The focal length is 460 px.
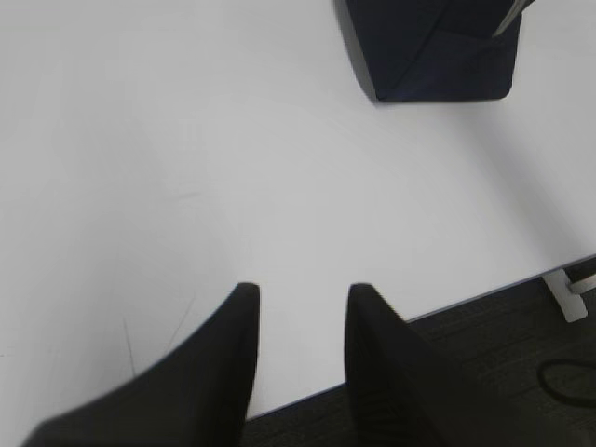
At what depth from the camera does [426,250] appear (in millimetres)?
392

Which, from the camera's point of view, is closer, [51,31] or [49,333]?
[49,333]

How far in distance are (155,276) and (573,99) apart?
449mm

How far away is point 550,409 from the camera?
3.619ft

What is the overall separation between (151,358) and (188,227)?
109mm

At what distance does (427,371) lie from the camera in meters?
0.077

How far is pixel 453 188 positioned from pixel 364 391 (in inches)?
13.97

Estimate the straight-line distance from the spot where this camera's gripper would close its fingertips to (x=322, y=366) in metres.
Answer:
0.241

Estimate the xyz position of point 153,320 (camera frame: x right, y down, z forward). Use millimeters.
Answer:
(-112, 87, 356)

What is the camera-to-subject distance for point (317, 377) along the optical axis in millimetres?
341

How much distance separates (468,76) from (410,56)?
0.220 feet

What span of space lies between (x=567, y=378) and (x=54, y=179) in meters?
1.227

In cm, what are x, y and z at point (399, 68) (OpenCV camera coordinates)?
(9.6, -13.2, 43.5)

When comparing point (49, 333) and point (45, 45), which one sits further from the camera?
point (45, 45)

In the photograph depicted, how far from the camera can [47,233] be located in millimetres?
386

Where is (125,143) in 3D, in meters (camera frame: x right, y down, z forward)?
(-0.162, -0.060, 0.432)

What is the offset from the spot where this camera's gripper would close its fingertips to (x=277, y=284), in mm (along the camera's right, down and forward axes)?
(-19, 31, 253)

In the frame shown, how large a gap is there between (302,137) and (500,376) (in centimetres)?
97.2

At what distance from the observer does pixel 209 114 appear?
45.3 cm

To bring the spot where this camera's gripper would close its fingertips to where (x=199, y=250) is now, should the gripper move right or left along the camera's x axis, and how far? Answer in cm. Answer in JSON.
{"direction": "left", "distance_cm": 8.5}

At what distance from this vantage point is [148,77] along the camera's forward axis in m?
0.471

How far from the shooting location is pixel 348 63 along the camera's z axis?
1.618ft

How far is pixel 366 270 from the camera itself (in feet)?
1.254

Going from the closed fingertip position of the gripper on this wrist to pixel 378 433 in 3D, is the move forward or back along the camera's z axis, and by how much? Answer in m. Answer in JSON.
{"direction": "back", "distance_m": 0.036}
